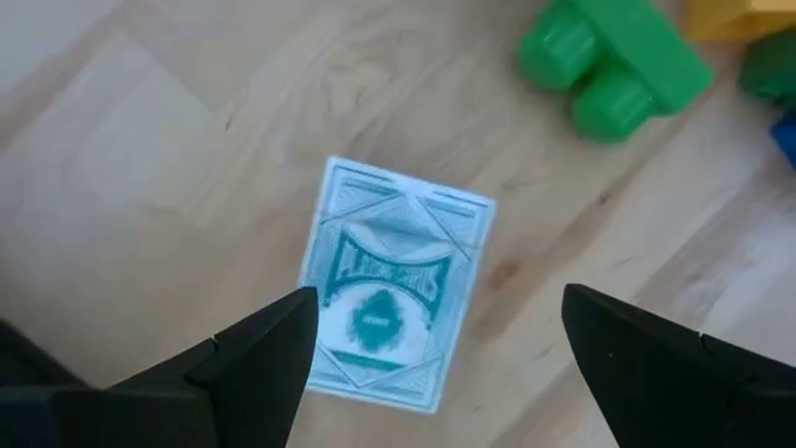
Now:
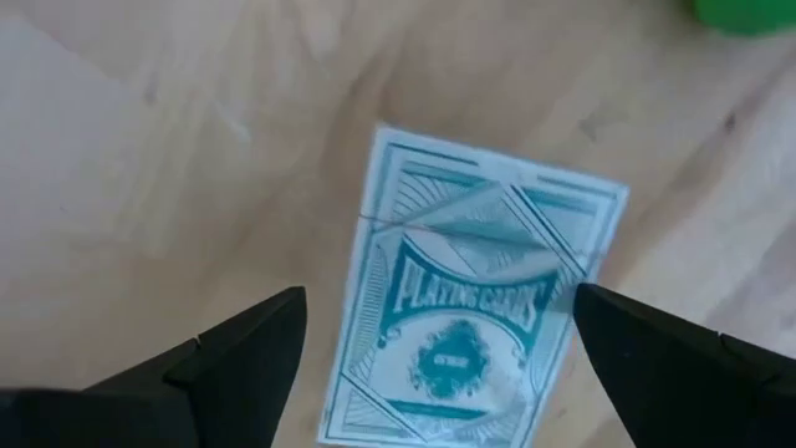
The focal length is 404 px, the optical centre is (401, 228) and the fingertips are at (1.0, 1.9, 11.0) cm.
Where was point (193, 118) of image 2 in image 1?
[250, 144]
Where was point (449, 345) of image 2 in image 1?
[374, 308]
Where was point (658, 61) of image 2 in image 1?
[553, 151]
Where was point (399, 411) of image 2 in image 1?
[339, 360]
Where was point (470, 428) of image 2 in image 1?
[392, 378]
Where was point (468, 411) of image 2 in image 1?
[389, 363]
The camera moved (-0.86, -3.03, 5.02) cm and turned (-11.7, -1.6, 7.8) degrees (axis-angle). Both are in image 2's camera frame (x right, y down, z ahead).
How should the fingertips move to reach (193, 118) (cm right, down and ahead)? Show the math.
Match in image 1: (250, 144)
Lens distortion: small
With the camera's turn undone = (250, 144) rotated by (11.7, 1.6, -7.8) degrees = (238, 77)
Disparity in x = 238 - 193 = 45 px
Pixels from centre = 238 - 401 = -163 px
Depth = (focal length · move right - pixels from centre · move ahead) / disparity = (404 · (-0.86) - (-163) · 5.02) / 45 = (-347.44 - (-818.26)) / 45 = 470.82 / 45 = 10.5 cm
Right of the camera = (x - centre x) · depth / focal length = (193 - 401) · 10.5 / 404 = -5.4 cm
Down from the camera = (y - centre y) · depth / focal length = (118 - 228) · 10.5 / 404 = -2.9 cm
From the fingertips = (right, down, depth) - fingertips = (-5.4, -2.9, 10.5) - (1.0, 1.9, 11.0) = (-6.4, -4.8, -0.5) cm
Between the fingers? no
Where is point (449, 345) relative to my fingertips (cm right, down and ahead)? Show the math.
Match in image 1: (374, 308)
Lens distortion: small
With the camera's turn undone = (374, 308) rotated by (11.7, 1.6, -7.8) degrees = (391, 227)
Disparity in y = 227 - 345 = -118 px
Pixels from centre = 227 - 228 = -1 px
Depth = (focal length · move down - pixels from centre · move ahead) / disparity = (404 · (-3.03) - (-1) · 5.02) / (-118) = (-1224.12 - (-5.02)) / (-118) = -1219.1 / (-118) = 10.3 cm
Right of the camera = (x - centre x) · depth / focal length = (449 - 401) · 10.3 / 404 = 1.2 cm
Down from the camera = (y - centre y) · depth / focal length = (345 - 228) · 10.3 / 404 = 3.0 cm
From the fingertips = (right, down, depth) - fingertips = (1.2, 3.0, 10.3) - (1.0, 1.9, 11.0) = (0.2, 1.1, -0.7) cm
Between the fingers? yes
